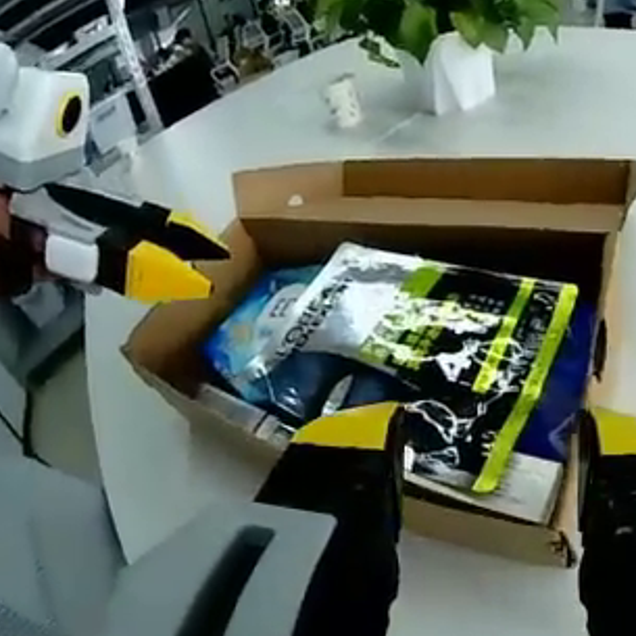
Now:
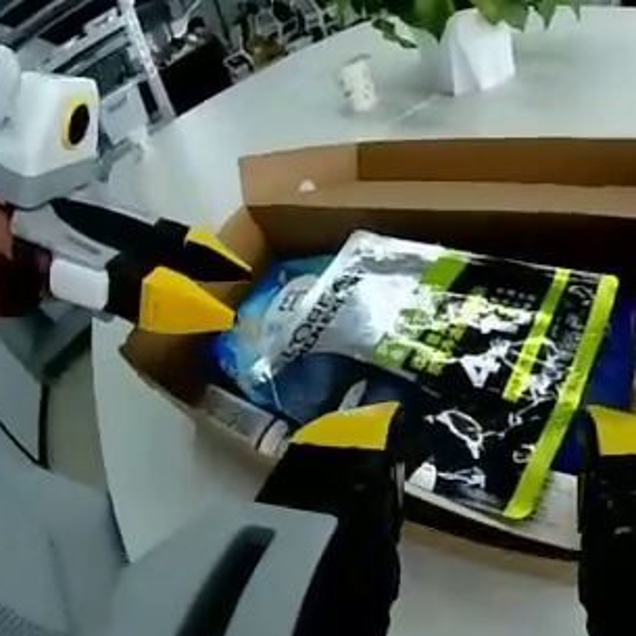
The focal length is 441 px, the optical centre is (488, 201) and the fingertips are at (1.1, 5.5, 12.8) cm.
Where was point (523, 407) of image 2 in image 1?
[490, 397]
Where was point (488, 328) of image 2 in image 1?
[462, 329]
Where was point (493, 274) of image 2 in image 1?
[466, 282]
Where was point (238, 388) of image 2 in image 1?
[232, 388]
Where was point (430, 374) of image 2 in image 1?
[410, 369]
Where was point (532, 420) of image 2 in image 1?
[498, 409]
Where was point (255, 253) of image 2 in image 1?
[247, 264]
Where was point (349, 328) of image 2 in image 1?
[336, 330]
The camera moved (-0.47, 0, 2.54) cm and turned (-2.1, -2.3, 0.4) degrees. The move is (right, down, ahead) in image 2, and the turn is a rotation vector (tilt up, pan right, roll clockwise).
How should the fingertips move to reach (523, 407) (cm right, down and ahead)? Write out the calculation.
In image 1: (490, 397)
Lens distortion: significant, but it mostly cancels in the depth
With the camera's turn undone = (490, 397) rotated by (2.1, 2.3, -0.4) degrees = (509, 378)
Disparity in y = 378 − 407 = -29 px
Pixels from centre = 378 − 201 = 177 px
Depth = (focal length × move down − pixels from centre × move ahead) ÷ disparity = (441 × 0 − 177 × 2.54) ÷ (-29) = (0 − 449.58) ÷ (-29) = -449.58 ÷ (-29) = 15.5 cm
Right of the camera ≈ 1.4 cm
Down from the camera ≈ 7.8 cm
From the fingertips = (right, down, depth) − fingertips = (1.4, 7.8, 15.5) − (1.1, 5.5, 12.8) = (0.3, 2.3, 2.7) cm
Between the fingers? no
